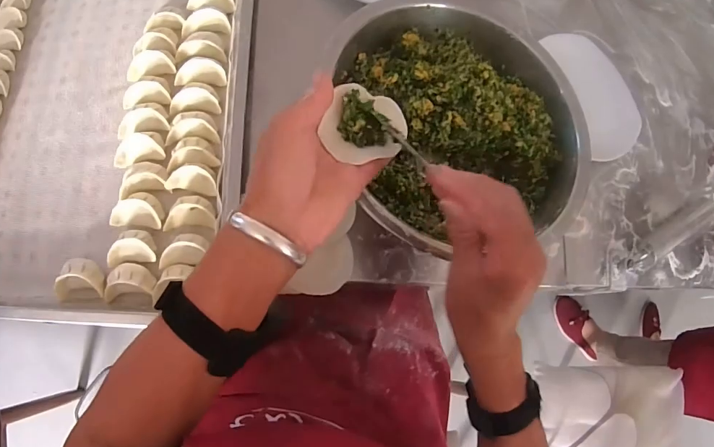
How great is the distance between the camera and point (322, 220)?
283mm

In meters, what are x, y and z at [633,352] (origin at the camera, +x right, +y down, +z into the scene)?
(0.758, 0.318, 0.993)

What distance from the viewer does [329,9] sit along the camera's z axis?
1.672 ft

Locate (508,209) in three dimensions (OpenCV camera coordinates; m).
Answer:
(0.095, -0.010, 0.266)

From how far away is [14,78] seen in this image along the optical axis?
416mm

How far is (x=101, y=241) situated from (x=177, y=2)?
310 millimetres

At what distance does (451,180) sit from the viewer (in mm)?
278

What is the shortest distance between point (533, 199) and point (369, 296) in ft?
0.73

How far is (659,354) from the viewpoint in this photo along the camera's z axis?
0.90 metres

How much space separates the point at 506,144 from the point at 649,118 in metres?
0.36

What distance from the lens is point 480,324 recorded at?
0.28 meters

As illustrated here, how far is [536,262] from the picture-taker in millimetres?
272

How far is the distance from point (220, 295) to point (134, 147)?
0.776ft

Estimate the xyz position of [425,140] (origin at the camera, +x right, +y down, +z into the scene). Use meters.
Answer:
(0.073, -0.087, 0.459)

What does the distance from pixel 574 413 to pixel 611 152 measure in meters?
0.39

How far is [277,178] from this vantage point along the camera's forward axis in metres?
0.27

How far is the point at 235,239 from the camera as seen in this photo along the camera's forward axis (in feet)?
0.86
